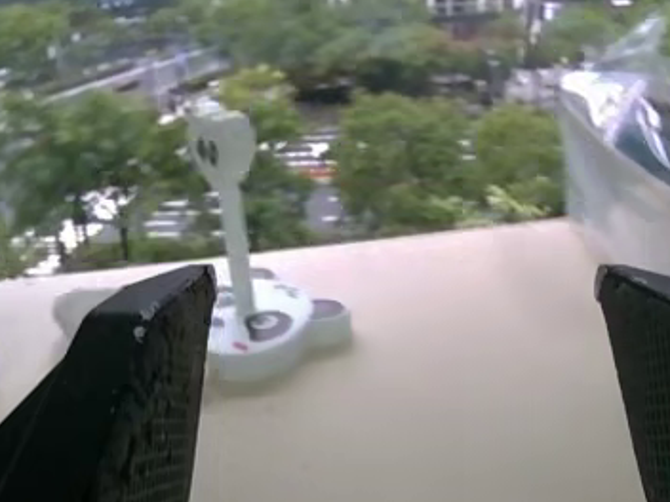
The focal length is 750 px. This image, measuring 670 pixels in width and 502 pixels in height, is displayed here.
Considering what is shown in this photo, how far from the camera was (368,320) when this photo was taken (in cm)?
48.7

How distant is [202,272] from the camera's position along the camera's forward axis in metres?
0.098

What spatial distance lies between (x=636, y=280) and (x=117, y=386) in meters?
0.062

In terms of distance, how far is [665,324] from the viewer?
0.082 meters

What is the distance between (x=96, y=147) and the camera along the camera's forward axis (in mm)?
1020

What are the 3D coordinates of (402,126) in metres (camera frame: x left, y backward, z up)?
(-0.091, -1.014, 0.169)

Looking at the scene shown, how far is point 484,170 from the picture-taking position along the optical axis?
1.032 m

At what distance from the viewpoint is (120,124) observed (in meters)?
1.009

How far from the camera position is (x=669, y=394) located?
8.0 centimetres

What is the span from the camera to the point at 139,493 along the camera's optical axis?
0.068m

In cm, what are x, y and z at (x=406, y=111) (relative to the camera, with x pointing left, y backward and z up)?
(-9.5, -100.7, 18.8)

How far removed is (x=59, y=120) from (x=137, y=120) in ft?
0.343

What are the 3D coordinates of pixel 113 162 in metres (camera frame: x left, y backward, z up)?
(0.304, -1.028, 0.121)

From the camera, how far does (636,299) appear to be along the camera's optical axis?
90mm
